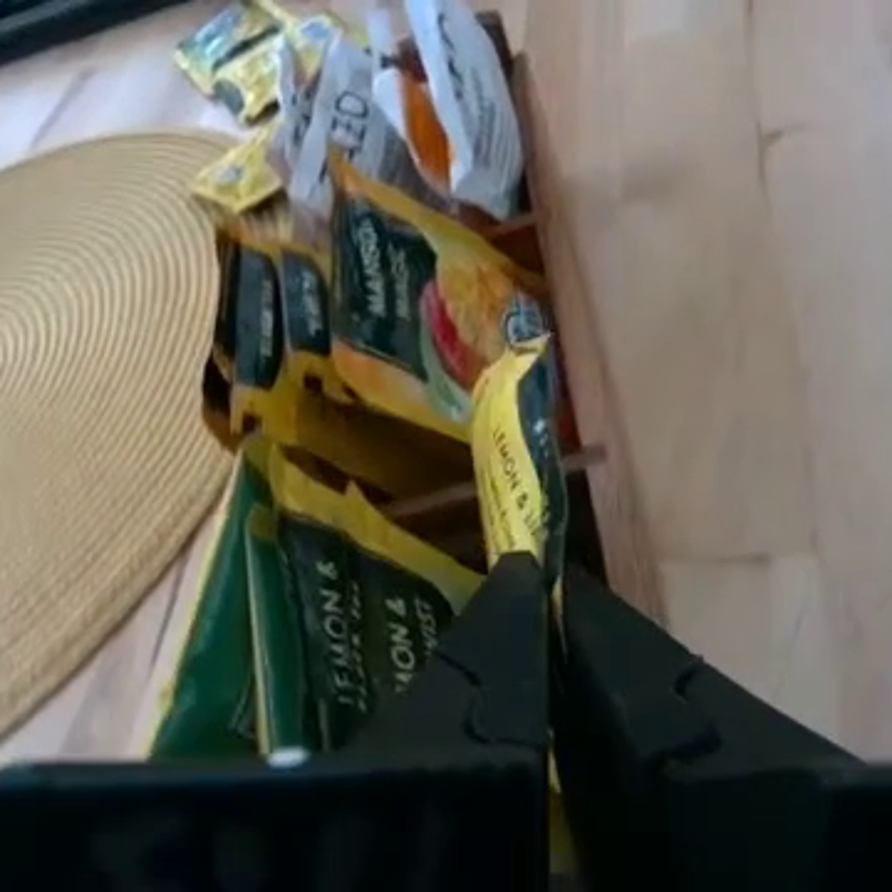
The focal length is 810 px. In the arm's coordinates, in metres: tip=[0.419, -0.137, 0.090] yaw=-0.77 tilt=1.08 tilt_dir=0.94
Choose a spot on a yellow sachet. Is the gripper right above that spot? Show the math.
Yellow sachet: at (516, 472)
Where the gripper would land: (623, 781)
Error right in the image ≈ -0.003 m
Error up in the image ≈ 0.017 m
Image right, in the arm's axes = (cos(yaw), sin(yaw)) = (cos(-0.77), sin(-0.77)) = (0.718, -0.696)
Image up, in the arm's axes = (-sin(yaw), cos(yaw)) = (0.696, 0.718)
Move = error right * image right + error up * image up = -0.003 * (0.718, -0.696) + 0.017 * (0.696, 0.718) = (0.010, 0.014) m
Goal = tip + move = (0.419, -0.137) + (0.010, 0.014) = (0.429, -0.123) m
Length of the move = sqrt(0.010^2 + 0.014^2) = 0.017 m
Lined up (within 0.02 m)? 0.017 < 0.02, so yes
